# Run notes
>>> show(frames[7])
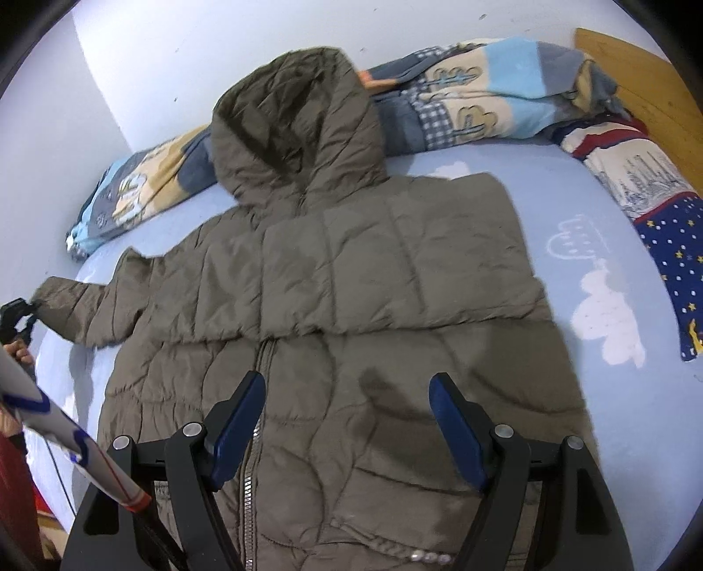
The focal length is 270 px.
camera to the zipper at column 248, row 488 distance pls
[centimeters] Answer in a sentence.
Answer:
The camera sees the zipper at column 248, row 488 at a depth of 15.8cm.
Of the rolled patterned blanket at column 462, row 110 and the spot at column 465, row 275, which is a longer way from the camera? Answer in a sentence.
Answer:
In terms of distance to the camera, between the rolled patterned blanket at column 462, row 110 and the spot at column 465, row 275 the larger belongs to the rolled patterned blanket at column 462, row 110.
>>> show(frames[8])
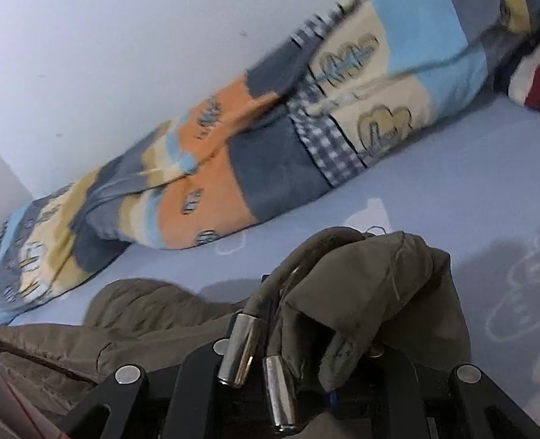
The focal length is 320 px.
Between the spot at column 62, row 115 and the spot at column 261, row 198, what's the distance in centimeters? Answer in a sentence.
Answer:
The estimated distance from the spot at column 261, row 198 to the spot at column 62, row 115 is 87.5cm.
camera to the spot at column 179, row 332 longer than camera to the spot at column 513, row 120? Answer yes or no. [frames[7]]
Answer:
No.
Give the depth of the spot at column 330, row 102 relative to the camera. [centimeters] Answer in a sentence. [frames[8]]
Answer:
The distance from the camera to the spot at column 330, row 102 is 44.4cm.
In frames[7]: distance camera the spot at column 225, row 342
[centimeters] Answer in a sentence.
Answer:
In camera coordinates, the spot at column 225, row 342 has a depth of 24.0cm.
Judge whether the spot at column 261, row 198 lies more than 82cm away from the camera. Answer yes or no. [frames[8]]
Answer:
No.
